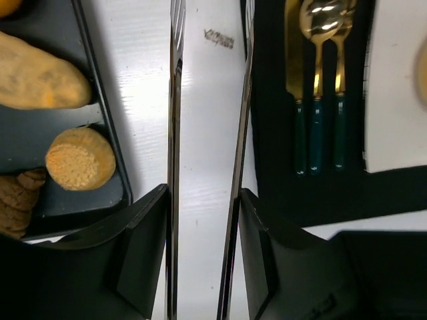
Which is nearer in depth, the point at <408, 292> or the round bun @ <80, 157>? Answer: The point at <408, 292>.
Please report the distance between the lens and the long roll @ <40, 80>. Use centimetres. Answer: 22.9 centimetres.
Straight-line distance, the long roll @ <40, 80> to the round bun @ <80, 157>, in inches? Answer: 3.0 inches.
